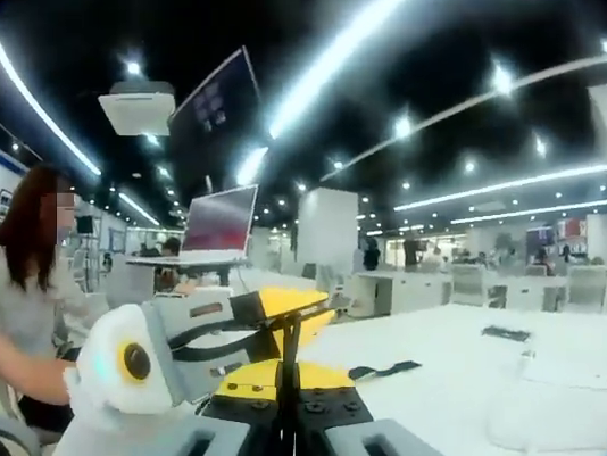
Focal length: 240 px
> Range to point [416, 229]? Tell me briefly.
Roughly 4753 mm.
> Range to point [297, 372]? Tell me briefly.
Roughly 90 mm.
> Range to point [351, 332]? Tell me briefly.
Roughly 569 mm.
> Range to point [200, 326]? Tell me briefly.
Roughly 152 mm.
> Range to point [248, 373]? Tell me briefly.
Roughly 82 mm.
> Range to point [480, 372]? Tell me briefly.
Roughly 258 mm.
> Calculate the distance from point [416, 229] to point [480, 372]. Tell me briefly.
It comes to 4979 mm.
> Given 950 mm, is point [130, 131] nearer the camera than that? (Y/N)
N
